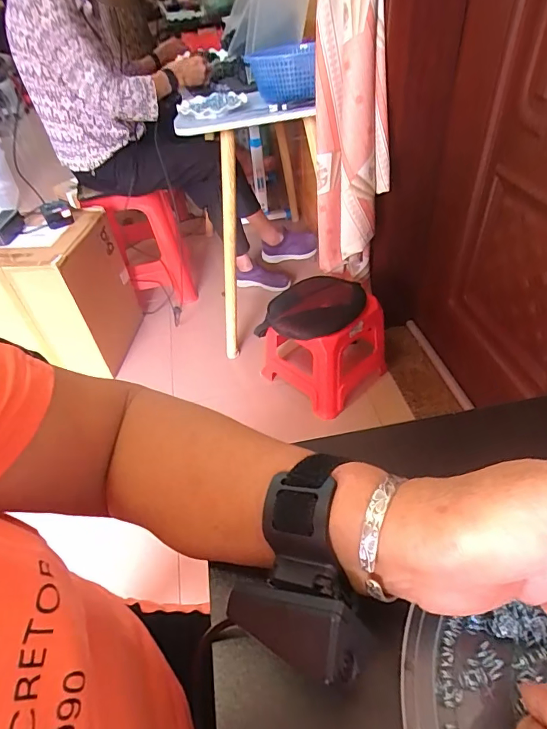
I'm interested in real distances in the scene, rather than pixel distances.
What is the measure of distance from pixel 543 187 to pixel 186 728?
0.994m

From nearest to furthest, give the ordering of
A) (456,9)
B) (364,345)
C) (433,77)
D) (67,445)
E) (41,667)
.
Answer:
(41,667), (67,445), (456,9), (433,77), (364,345)

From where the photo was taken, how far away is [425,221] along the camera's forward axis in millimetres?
1508

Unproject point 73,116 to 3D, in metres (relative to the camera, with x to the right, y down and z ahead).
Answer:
(-0.639, -0.792, 1.371)

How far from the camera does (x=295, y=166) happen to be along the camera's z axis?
8.118ft

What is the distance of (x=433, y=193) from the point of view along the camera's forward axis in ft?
4.742

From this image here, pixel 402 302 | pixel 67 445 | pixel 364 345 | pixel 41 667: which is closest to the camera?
pixel 41 667

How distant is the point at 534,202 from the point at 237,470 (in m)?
0.918

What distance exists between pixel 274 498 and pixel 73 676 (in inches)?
4.64

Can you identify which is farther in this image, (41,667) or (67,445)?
(67,445)

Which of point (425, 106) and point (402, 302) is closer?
point (425, 106)

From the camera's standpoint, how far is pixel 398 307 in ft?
4.856

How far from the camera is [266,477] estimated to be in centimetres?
22.6

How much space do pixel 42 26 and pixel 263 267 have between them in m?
1.015

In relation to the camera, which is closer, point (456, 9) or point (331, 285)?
point (456, 9)

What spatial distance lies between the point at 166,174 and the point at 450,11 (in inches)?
36.84

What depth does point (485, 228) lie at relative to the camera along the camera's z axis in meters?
1.055

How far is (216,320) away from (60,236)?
609 mm

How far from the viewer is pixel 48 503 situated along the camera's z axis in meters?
0.269

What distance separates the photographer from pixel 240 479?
23.6 cm

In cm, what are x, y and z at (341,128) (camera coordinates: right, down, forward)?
(17.5, -60.4, 109.8)

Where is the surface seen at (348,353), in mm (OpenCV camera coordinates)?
(238, -35, 1352)

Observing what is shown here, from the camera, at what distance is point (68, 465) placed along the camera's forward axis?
0.257 metres
